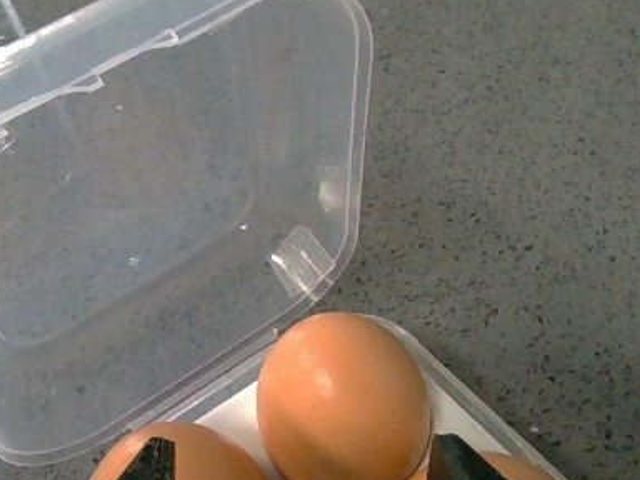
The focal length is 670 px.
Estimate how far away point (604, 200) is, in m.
0.24
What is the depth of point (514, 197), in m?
0.25
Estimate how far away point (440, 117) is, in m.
0.28
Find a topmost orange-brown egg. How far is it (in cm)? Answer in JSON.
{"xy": [344, 414], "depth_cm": 14.6}
